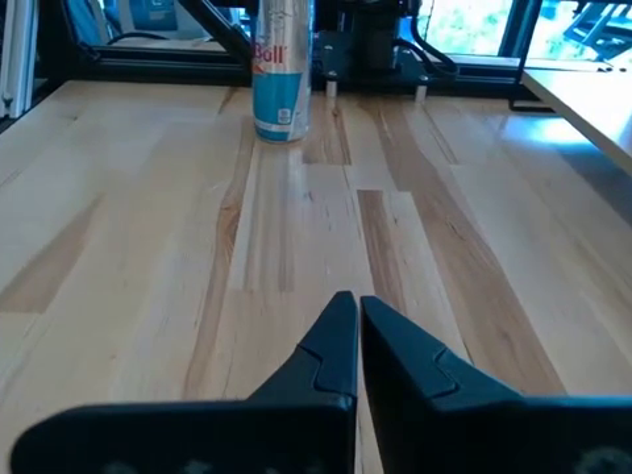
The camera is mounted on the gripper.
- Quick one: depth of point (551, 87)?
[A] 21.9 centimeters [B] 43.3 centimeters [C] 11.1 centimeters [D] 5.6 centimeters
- [B] 43.3 centimeters
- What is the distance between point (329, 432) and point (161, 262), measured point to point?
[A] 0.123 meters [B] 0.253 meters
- [B] 0.253 meters
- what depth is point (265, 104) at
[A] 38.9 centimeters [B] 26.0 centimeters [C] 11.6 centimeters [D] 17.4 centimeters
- [A] 38.9 centimeters
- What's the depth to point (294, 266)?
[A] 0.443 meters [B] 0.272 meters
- [B] 0.272 meters
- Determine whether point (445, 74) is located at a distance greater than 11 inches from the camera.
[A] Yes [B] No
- [A] Yes
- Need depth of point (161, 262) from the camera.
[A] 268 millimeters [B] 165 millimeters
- [A] 268 millimeters
